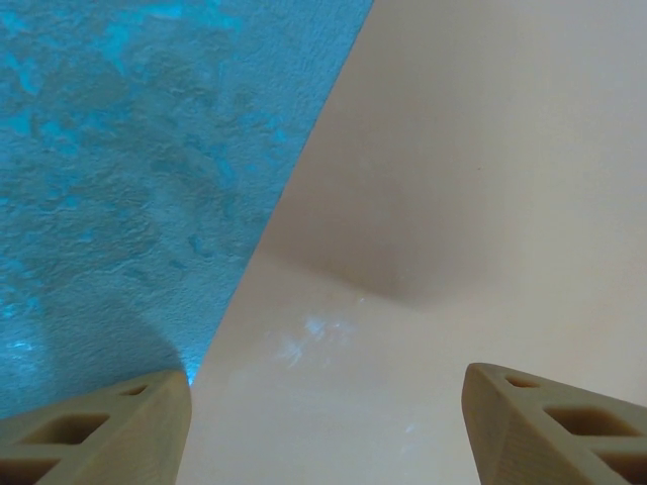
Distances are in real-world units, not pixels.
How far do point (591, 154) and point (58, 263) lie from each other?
146mm

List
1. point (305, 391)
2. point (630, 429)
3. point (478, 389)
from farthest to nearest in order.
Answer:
point (305, 391) → point (478, 389) → point (630, 429)

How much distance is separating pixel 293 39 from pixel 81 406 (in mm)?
84

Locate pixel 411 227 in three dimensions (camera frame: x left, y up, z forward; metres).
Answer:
(-0.025, 0.003, 0.105)

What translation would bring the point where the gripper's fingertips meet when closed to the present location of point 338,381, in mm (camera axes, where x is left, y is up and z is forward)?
(-4, -6, 17)

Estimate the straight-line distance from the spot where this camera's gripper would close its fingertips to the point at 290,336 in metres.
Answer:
0.01

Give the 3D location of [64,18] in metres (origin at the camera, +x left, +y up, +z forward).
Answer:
(0.045, 0.039, 0.069)

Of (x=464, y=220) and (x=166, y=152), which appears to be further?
(x=464, y=220)

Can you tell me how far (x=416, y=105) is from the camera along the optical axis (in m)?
0.10

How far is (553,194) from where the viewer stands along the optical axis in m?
0.12

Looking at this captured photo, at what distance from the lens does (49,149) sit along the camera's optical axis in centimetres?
7.4

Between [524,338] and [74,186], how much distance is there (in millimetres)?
137

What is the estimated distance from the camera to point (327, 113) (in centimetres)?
9.0

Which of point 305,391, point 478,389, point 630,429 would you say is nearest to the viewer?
point 630,429

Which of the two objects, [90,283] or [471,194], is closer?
[90,283]

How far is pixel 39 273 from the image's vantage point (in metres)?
0.08

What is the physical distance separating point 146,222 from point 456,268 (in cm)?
8.3

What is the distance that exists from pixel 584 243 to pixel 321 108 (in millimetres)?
101

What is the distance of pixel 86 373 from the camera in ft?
0.28

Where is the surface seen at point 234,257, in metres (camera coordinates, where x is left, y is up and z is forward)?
(0.020, -0.004, 0.091)

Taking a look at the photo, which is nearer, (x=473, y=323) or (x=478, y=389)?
(x=478, y=389)

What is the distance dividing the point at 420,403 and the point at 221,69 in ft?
0.36

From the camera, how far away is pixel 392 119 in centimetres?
9.5

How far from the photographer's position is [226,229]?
89 mm

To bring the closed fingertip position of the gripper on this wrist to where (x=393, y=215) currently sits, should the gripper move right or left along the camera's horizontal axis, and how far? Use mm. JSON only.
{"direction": "right", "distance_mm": 18}

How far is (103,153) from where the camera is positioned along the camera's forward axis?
3.03 inches

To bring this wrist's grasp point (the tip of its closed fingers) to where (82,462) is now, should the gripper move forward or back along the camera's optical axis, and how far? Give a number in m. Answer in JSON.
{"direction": "back", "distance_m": 0.037}
